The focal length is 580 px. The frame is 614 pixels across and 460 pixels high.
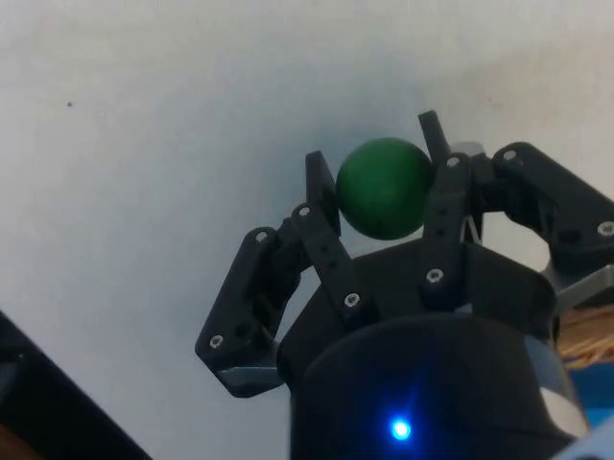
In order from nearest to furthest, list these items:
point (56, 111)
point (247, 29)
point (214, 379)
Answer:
point (247, 29) → point (56, 111) → point (214, 379)

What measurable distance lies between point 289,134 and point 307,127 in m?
0.01

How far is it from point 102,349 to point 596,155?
39.3cm

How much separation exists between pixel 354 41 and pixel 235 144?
9.1 centimetres

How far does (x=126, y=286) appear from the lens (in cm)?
43.1

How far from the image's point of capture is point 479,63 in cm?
29.1

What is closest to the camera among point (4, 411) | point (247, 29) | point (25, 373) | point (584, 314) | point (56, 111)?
point (247, 29)

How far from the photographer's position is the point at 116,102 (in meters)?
0.33

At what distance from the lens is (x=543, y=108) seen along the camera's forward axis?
0.30 m

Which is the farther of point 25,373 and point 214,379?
point 25,373

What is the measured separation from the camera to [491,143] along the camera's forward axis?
0.32 meters

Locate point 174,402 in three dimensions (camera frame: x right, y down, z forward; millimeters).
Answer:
(-122, 146, 529)

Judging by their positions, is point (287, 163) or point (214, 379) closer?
point (287, 163)

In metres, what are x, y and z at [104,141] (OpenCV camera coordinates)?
(-0.121, -0.058, 0.347)

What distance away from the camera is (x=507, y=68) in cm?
29.1

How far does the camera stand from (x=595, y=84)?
11.50 inches

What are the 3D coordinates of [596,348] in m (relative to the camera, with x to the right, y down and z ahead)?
(0.162, 0.061, 0.333)

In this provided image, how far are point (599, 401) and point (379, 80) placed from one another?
0.787ft

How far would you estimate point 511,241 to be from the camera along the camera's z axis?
0.36 m

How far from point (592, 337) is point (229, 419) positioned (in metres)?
0.33

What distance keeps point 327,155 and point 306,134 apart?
0.059 feet

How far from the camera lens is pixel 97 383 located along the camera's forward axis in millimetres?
522

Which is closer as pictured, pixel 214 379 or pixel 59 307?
pixel 59 307
